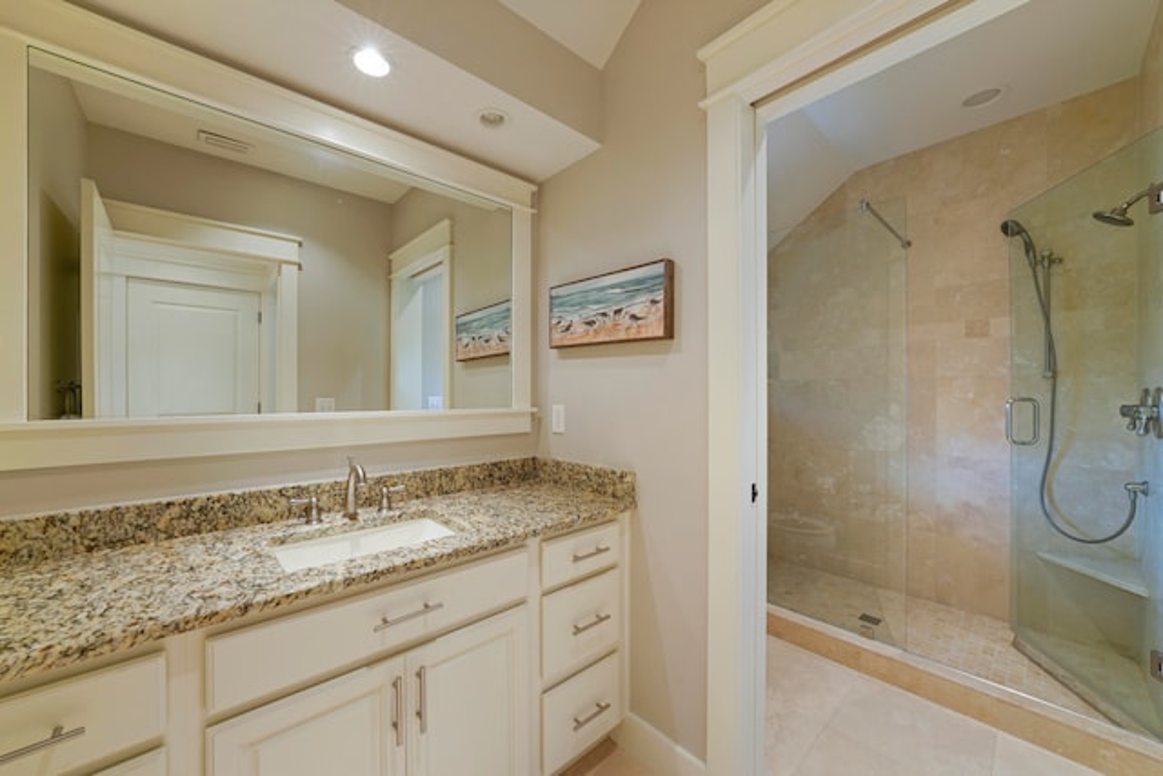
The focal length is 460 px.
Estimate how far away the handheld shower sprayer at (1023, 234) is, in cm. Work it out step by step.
Endpoints: (1001, 223), (1038, 259)
Physical size ~ 25.3 cm
Size in the image = sqrt((1038 - 1001)**2 + (259 - 223)**2) = 52 px
Depth = focal length * physical size / size in the image = 460 * 25.3 / 52 = 223.8 cm
